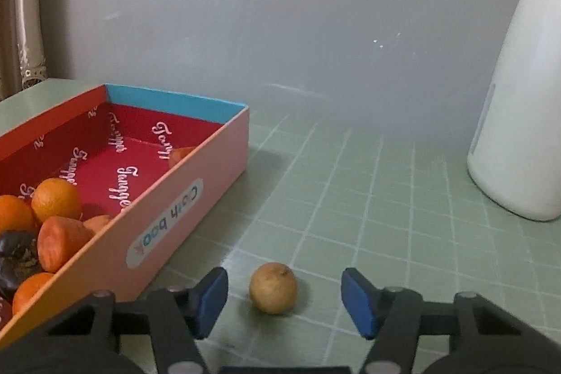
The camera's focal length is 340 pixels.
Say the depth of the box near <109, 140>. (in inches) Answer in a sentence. The camera is separated from the box near <109, 140> by 12.1 in.
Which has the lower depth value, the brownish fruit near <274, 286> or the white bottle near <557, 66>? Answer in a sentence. Between the brownish fruit near <274, 286> and the white bottle near <557, 66>, the one more in the foreground is the brownish fruit.
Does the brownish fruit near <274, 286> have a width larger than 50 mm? nope
